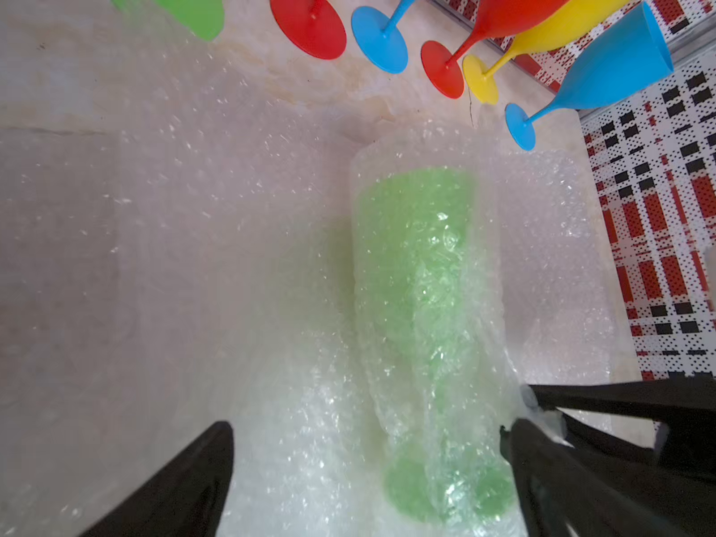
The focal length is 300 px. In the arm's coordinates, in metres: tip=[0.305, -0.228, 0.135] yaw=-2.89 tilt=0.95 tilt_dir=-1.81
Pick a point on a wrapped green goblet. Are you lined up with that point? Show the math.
Wrapped green goblet: pixel (419, 279)
Spot straight below the gripper: (267, 406)
Offset right in the picture ≈ 0.049 m
Offset up in the picture ≈ 0.063 m
Picture right, in the arm's axes = (cos(yaw), sin(yaw)) = (cos(-2.89), sin(-2.89)) = (-0.969, -0.249)
Picture up, in the arm's axes = (-sin(yaw), cos(yaw)) = (0.249, -0.969)
Move = offset right * picture right + offset up * picture up = 0.049 * (-0.969, -0.249) + 0.063 * (0.249, -0.969) = (-0.032, -0.073) m
Target = tip + move = (0.305, -0.228) + (-0.032, -0.073) = (0.273, -0.301) m
Distance to move = sqrt((-0.032)^2 + (-0.073)^2) = 0.080 m
Lined up (within 0.02 m)? 0.080 >= 0.02, so no
